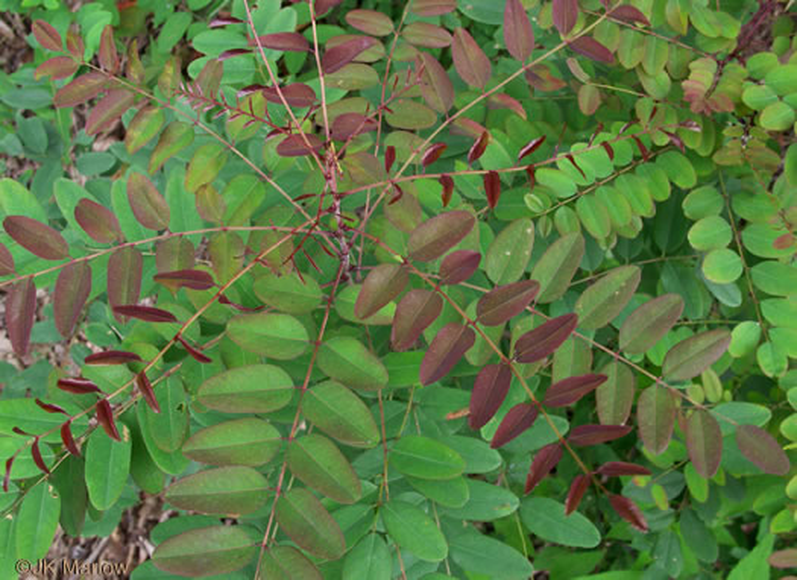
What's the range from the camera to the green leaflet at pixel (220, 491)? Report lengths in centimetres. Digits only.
36.2

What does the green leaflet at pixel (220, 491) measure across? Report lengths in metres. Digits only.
0.016

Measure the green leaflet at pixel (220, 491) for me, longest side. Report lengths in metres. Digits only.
0.038

